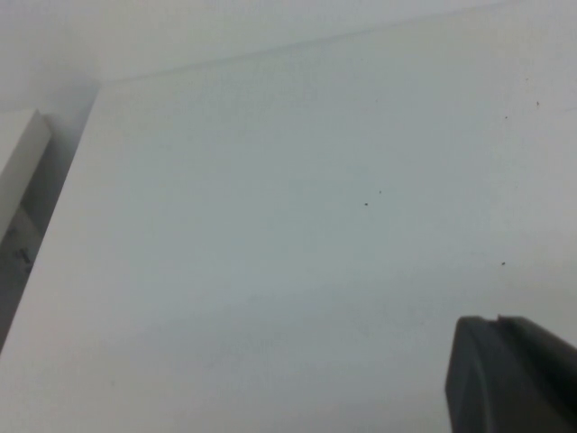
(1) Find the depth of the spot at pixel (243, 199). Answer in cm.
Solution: The camera depth at the spot at pixel (243, 199) is 37.6 centimetres.
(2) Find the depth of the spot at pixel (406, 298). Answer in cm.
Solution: The camera depth at the spot at pixel (406, 298) is 28.1 centimetres.
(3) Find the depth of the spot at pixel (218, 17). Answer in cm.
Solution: The camera depth at the spot at pixel (218, 17) is 52.9 centimetres.
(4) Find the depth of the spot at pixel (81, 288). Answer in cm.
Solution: The camera depth at the spot at pixel (81, 288) is 34.3 centimetres.
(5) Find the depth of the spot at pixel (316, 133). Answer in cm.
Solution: The camera depth at the spot at pixel (316, 133) is 41.8 centimetres.
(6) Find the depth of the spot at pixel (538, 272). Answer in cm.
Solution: The camera depth at the spot at pixel (538, 272) is 27.6 centimetres.
